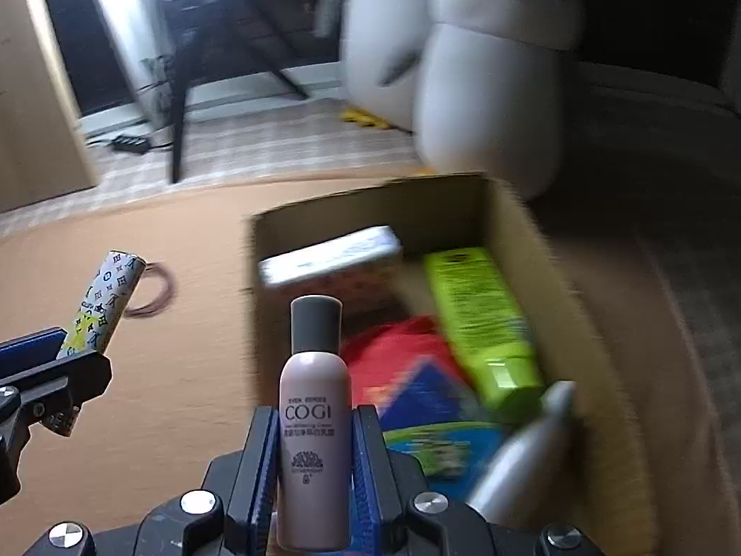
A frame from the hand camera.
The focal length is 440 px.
Input: Could you tell me whether the white bottle at (x=317, y=379) would fit into a gap 0.72 cm wide?
Output: no
Input: How wide must the gripper open to fit around the grey cap in cm? Just the number.
Output: 1.4
Input: how far away is the grey cap at (x=317, y=315) from the cardboard box at (x=600, y=494)
I need it in cm. Just the number.
Output: 18.7
Input: Which is more close to camera, the grey cap or the green tube?
Output: grey cap
